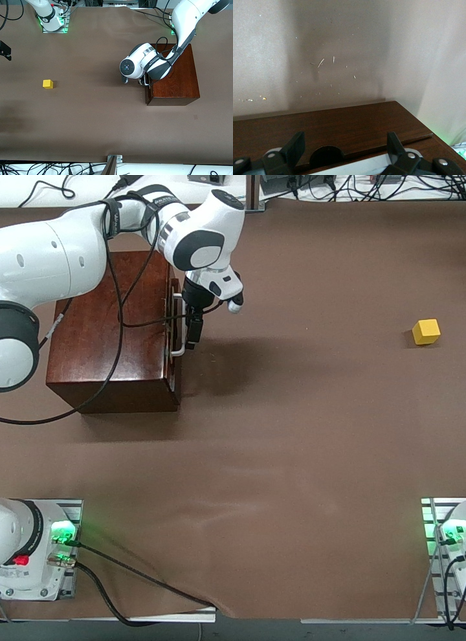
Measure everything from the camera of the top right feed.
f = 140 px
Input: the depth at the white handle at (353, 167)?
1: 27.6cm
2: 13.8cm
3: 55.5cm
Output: 2
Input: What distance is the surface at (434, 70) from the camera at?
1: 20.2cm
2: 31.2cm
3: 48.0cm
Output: 2
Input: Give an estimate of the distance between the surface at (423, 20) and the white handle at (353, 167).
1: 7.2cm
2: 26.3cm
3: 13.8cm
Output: 2
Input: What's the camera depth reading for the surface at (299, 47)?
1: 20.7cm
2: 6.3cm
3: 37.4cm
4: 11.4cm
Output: 1
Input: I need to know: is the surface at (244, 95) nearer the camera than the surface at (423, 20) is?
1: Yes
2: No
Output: 1
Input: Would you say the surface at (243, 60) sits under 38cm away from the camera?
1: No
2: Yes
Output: 2
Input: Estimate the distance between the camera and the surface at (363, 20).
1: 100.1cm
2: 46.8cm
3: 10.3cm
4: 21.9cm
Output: 4
